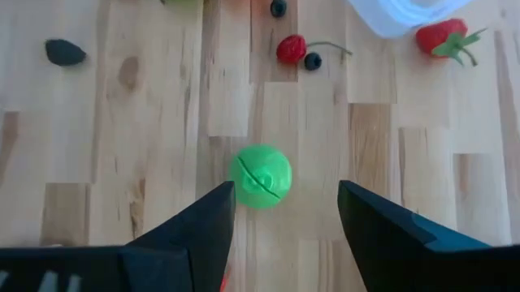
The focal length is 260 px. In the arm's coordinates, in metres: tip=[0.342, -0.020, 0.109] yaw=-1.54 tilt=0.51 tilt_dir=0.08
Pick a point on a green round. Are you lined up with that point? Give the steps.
Green round: at (261, 171)
Spot straight below the gripper: (282, 189)
Gap right in the image ≈ -0.015 m
Gap up in the image ≈ 0.011 m
Image right, in the arm's axes = (cos(yaw), sin(yaw)) = (cos(-1.54), sin(-1.54)) = (0.031, -1.000)
Image up, in the arm's axes = (-sin(yaw), cos(yaw)) = (1.000, 0.031)
Move = gap right × image right + gap up × image up = -0.015 × (0.031, -1.000) + 0.011 × (1.000, 0.031) = (0.011, 0.015) m
New position = tip + move = (0.342, -0.020) + (0.011, 0.015) = (0.353, -0.005) m
Distance to move = √(0.011² + 0.015²) = 0.019 m
Lined up (within 0.02 m)? 0.019 < 0.02, so yes
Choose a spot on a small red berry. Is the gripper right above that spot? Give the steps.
Small red berry: at (291, 49)
Spot straight below the gripper: (282, 189)
Gap right in the image ≈ 0.009 m
Gap up in the image ≈ 0.117 m
Image right, in the arm's axes = (cos(yaw), sin(yaw)) = (cos(-1.54), sin(-1.54)) = (0.031, -1.000)
Image up, in the arm's axes = (-sin(yaw), cos(yaw)) = (1.000, 0.031)
Move = gap right × image right + gap up × image up = 0.009 × (0.031, -1.000) + 0.117 × (1.000, 0.031) = (0.117, -0.005) m
New position = tip + move = (0.342, -0.020) + (0.117, -0.005) = (0.459, -0.025) m
Distance to move = √(0.117² + (-0.005)²) = 0.117 m
Lined up (within 0.02 m)? 0.117 ≥ 0.02, so no
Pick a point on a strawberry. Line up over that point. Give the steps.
Strawberry: at (441, 37)
Spot straight below the gripper: (282, 189)
Gap right in the image ≈ 0.134 m
Gap up in the image ≈ 0.126 m
Image right, in the arm's axes = (cos(yaw), sin(yaw)) = (cos(-1.54), sin(-1.54)) = (0.031, -1.000)
Image up, in the arm's axes = (-sin(yaw), cos(yaw)) = (1.000, 0.031)
Move = gap right × image right + gap up × image up = 0.134 × (0.031, -1.000) + 0.126 × (1.000, 0.031) = (0.130, -0.130) m
New position = tip + move = (0.342, -0.020) + (0.130, -0.130) = (0.472, -0.150) m
Distance to move = √(0.130² + (-0.130)²) = 0.184 m
Already lined up (within 0.02 m)? 0.184 ≥ 0.02, so no
